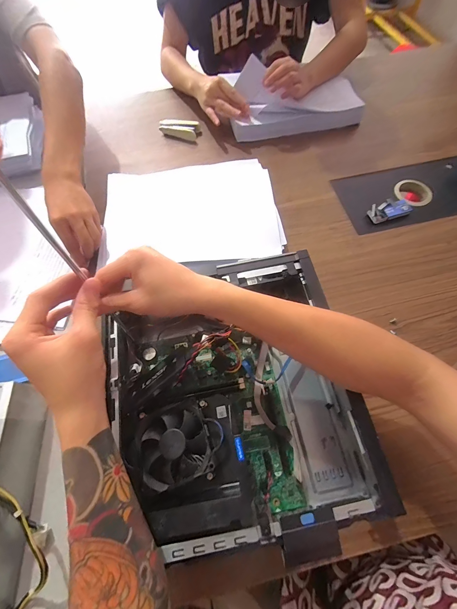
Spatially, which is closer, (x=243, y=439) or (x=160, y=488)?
(x=160, y=488)

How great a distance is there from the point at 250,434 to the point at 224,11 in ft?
3.309

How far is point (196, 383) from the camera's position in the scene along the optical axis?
15.35 inches

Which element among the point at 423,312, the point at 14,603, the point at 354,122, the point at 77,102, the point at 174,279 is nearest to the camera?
the point at 174,279

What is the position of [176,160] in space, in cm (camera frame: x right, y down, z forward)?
(-11.9, -33.0, 62.2)

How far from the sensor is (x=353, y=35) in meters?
0.720

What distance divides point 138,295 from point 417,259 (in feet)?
1.620

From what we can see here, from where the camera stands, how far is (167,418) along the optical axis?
12.70 inches

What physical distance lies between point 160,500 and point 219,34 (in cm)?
105.7

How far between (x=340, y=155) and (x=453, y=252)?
1.239 feet

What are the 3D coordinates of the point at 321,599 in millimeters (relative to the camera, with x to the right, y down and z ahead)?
(125, 397, 366)

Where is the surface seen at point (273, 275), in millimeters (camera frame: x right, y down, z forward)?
(62, -40, 373)

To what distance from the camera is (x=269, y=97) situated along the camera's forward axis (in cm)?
59.2

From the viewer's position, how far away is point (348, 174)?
2.289 feet

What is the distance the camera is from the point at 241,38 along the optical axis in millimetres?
752

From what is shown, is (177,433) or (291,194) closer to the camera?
(177,433)

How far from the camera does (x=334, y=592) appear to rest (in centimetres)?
36.4

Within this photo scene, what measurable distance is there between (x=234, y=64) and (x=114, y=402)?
0.959 metres

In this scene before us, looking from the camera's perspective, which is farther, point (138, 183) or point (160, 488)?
point (138, 183)

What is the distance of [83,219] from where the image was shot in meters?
0.446

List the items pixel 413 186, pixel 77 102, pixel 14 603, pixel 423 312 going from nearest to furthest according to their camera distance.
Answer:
pixel 14 603
pixel 423 312
pixel 77 102
pixel 413 186

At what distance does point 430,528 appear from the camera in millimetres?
327

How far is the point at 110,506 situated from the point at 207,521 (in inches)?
3.59
